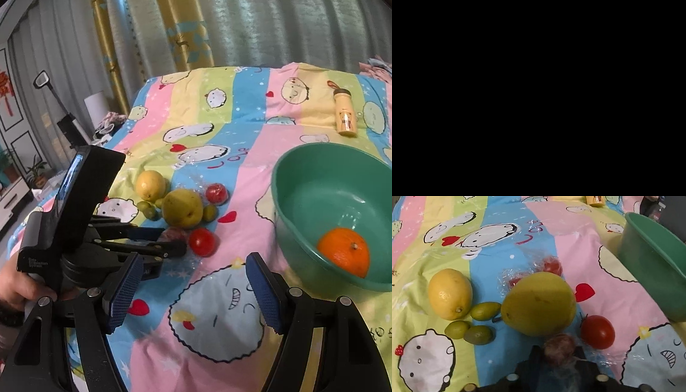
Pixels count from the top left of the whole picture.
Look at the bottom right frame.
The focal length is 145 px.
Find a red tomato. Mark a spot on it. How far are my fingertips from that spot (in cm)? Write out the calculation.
Where the fingertips would meet: at (559, 351), depth ~ 13.1 cm
Red tomato: at (597, 331), depth ~ 11.7 cm
Ahead = object depth - fingertip depth = 11.7 - 13.1 = -1.4 cm
Right of the fingertips ~ 3.2 cm
Down from the fingertips ~ -2.0 cm
Distance = sqrt(ahead**2 + right**2 + down**2) = sqrt((-1.4)**2 + 3.2**2 + (-2.0)**2) = 4.0 cm
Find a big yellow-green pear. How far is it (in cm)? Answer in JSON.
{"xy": [539, 304], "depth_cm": 9.4}
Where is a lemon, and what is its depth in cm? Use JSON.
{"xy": [450, 293], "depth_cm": 10.7}
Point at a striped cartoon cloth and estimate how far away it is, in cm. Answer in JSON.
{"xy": [512, 231], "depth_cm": 20.4}
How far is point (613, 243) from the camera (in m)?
0.253
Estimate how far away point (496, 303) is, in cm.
14.0
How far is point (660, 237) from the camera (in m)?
0.219
